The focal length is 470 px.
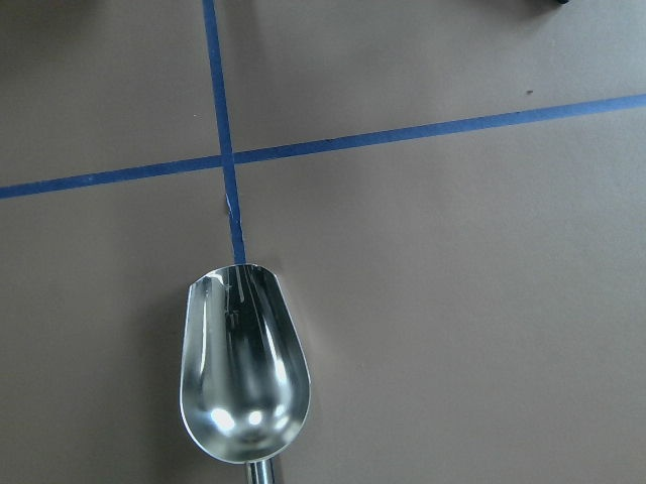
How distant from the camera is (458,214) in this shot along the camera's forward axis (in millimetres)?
386

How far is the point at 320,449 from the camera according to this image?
38.1 centimetres

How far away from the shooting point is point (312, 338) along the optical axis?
0.39 m

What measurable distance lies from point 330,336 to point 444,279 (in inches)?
4.13

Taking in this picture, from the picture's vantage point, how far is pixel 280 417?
0.35 metres

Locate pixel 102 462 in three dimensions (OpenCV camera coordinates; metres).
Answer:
(-0.184, 0.184, 0.386)

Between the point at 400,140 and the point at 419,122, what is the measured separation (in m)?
0.02

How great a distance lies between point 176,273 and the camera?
0.39 metres

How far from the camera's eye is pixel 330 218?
1.277ft

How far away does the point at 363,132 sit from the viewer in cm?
39.1

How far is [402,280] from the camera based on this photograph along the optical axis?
1.264 feet

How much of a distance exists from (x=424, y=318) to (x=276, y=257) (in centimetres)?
13.2

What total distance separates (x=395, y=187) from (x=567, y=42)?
0.618 feet

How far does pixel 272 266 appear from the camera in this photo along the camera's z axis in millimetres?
389

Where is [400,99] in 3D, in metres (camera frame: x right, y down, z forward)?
(0.064, -0.119, 0.392)

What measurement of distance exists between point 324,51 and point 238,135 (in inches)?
4.00

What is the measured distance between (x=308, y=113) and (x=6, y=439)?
37.3cm

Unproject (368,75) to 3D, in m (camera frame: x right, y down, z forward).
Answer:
(0.038, -0.140, 0.393)
